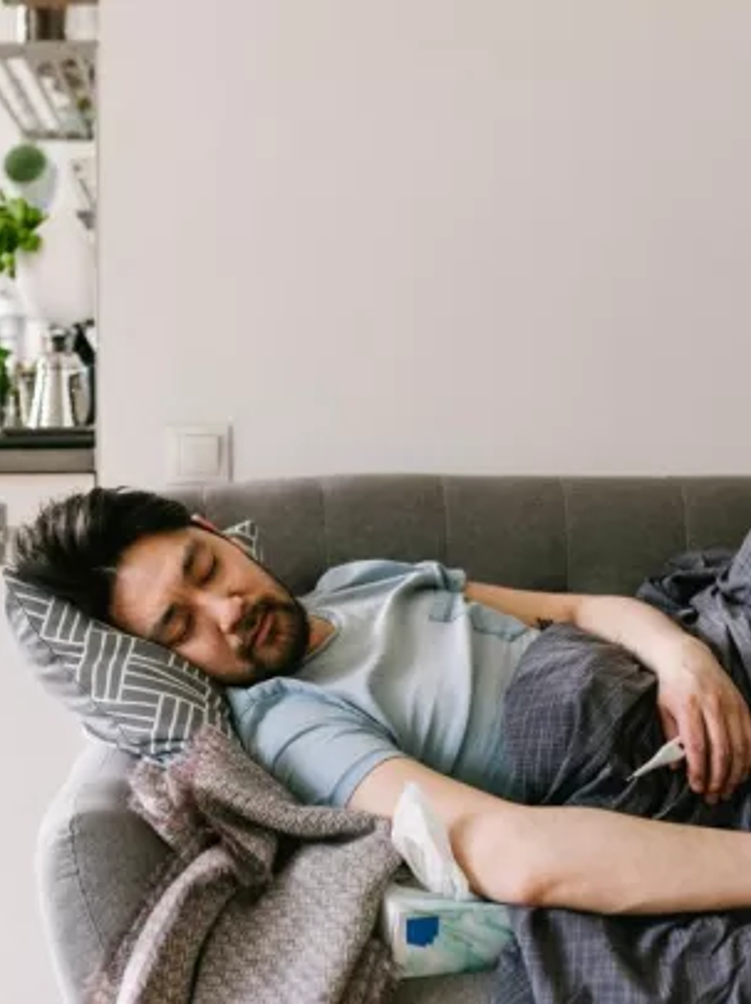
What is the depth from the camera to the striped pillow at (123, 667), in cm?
149.6
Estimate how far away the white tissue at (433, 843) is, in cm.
122.6
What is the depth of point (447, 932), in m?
1.22
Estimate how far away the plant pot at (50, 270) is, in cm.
402.3
